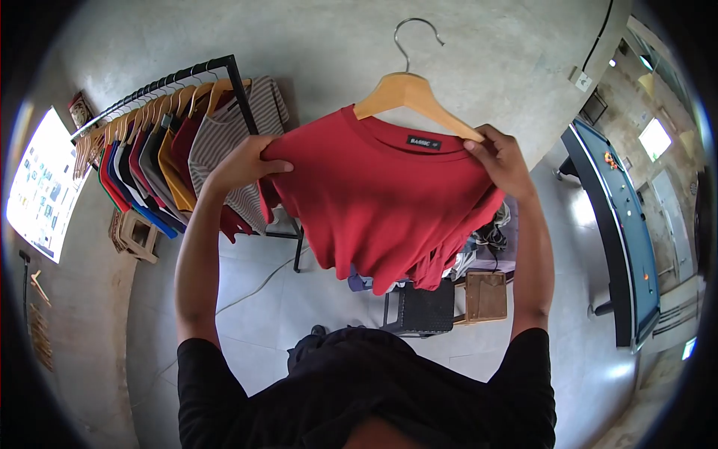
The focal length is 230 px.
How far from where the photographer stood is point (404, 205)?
17.83 inches

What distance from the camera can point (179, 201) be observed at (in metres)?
0.663

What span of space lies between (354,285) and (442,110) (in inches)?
32.86

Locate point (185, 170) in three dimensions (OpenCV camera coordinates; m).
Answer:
(-0.543, -0.163, 0.540)

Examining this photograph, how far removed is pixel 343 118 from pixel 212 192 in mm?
215

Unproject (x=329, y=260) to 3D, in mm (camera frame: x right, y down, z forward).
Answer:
(-108, 123, 753)

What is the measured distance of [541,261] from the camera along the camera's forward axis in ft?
0.957

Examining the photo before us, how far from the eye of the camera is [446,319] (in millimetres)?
1012

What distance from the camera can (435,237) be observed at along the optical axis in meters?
0.527

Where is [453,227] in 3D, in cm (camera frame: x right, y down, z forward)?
(20.4, 1.0, 48.5)

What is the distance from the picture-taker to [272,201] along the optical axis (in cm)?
49.7

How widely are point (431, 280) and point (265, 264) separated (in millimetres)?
1149

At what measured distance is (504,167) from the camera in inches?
10.96

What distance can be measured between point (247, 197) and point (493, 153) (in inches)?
34.42

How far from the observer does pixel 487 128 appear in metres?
0.277

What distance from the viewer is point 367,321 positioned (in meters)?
1.399

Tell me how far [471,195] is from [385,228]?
219mm

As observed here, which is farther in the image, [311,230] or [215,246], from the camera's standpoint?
[311,230]

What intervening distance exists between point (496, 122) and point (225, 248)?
6.188ft
